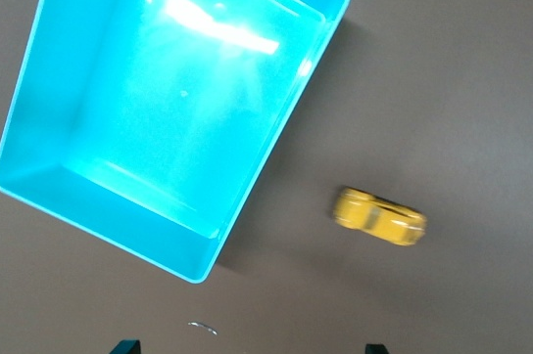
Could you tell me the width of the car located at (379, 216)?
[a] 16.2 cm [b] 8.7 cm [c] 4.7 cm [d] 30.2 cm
c
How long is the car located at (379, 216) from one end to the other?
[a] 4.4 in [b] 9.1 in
a
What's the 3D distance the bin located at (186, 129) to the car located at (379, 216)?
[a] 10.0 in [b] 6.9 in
a
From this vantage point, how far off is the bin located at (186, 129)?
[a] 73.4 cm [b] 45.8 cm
b
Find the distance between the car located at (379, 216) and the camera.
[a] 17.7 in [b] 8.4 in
a
